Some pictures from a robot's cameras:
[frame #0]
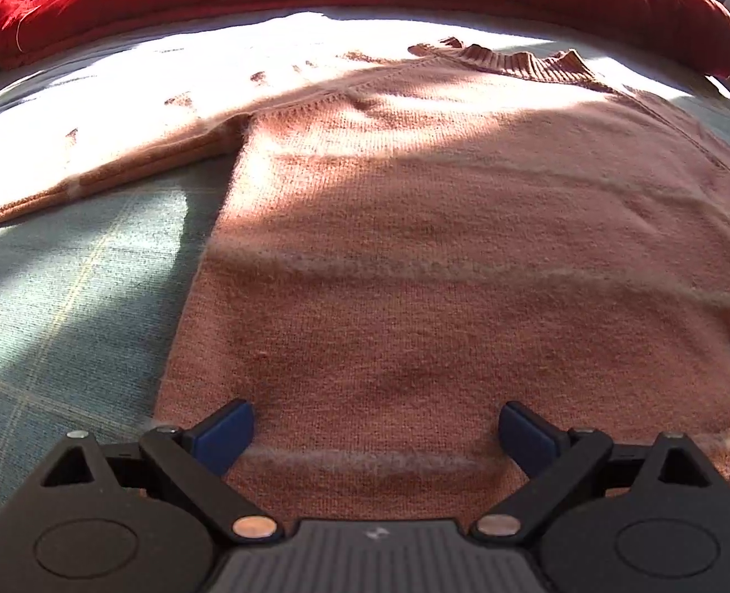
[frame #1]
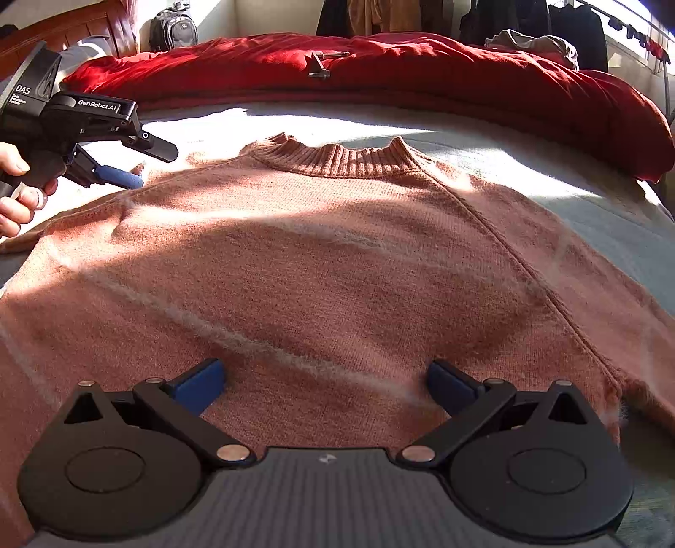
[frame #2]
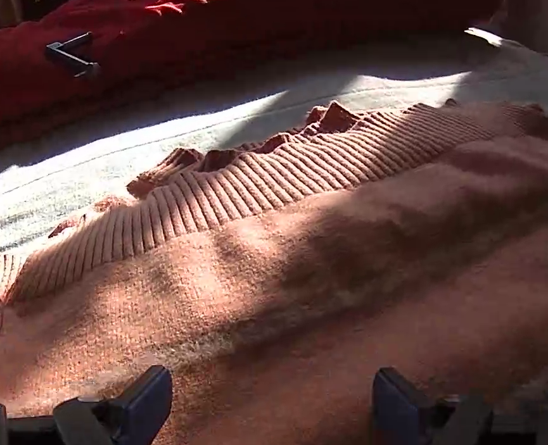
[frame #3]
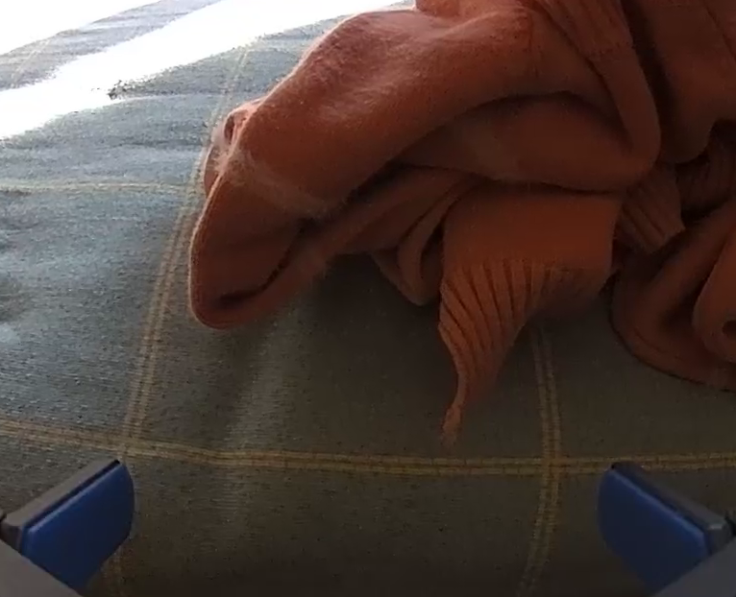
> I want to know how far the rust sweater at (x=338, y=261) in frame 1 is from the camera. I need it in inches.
roughly 7.2 in
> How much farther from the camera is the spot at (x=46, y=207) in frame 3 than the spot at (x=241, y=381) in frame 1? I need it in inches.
8.2 in
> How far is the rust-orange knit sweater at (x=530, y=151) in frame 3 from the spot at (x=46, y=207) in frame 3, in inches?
roughly 9.4 in
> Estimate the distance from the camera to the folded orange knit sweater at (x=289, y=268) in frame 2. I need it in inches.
roughly 8.6 in
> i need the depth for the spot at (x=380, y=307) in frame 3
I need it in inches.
roughly 12.0 in
